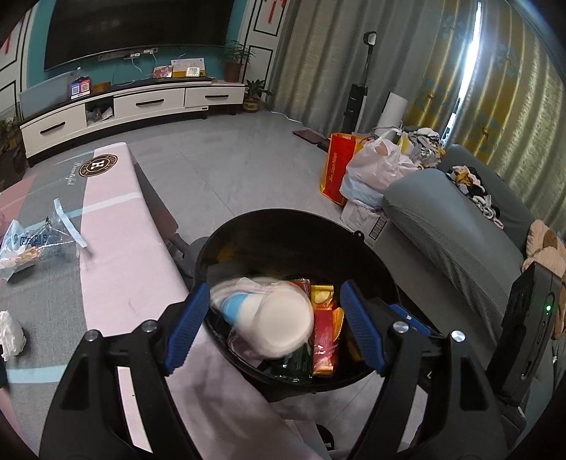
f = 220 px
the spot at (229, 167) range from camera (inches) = 44.9
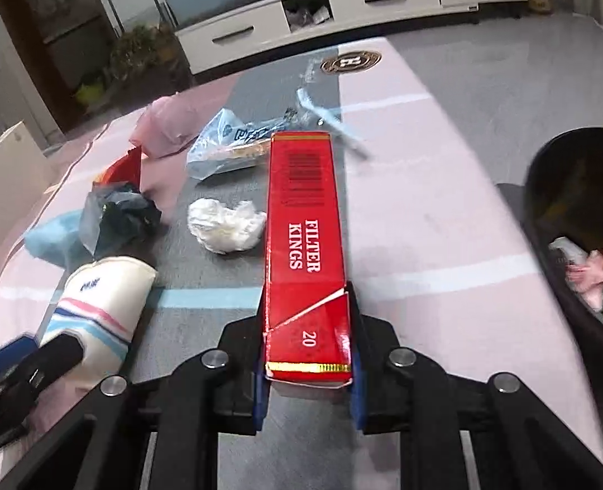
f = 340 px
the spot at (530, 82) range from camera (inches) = 37.3
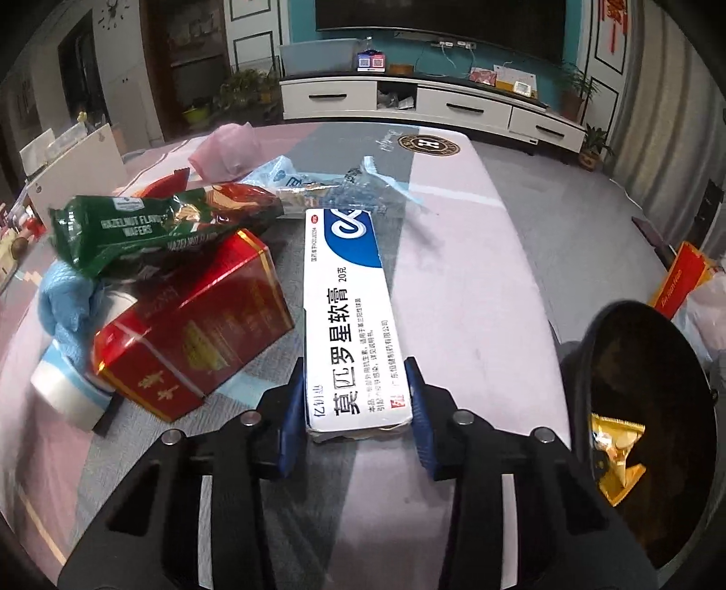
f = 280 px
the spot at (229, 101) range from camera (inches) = 55.5
